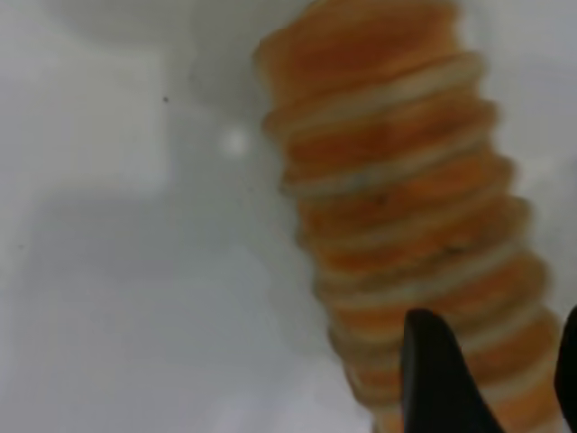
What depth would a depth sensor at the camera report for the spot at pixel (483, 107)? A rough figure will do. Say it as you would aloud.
Fifteen centimetres
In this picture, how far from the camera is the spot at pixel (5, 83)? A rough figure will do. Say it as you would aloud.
Fifteen centimetres
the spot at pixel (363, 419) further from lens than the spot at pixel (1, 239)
Yes
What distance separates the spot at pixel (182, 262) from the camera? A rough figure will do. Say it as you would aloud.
Seventeen centimetres
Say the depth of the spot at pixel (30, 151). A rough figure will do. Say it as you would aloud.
Fifteen centimetres
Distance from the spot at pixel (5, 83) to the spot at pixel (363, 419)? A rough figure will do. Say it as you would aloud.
Fifteen centimetres
